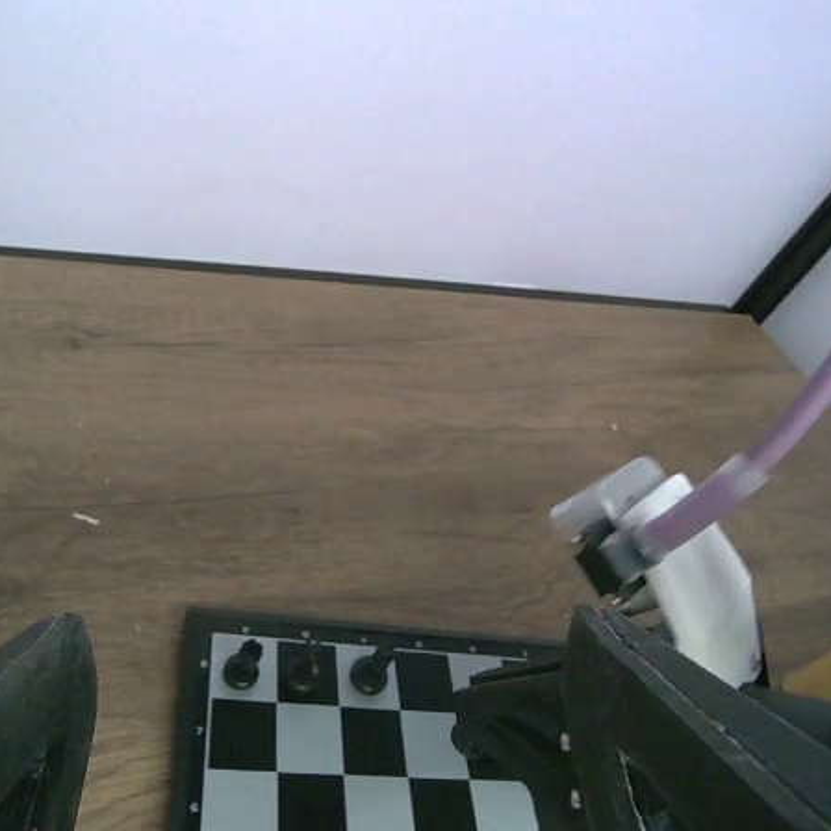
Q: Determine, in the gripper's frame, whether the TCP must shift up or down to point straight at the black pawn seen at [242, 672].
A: Down
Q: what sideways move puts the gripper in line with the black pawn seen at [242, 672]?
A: Left by 4cm
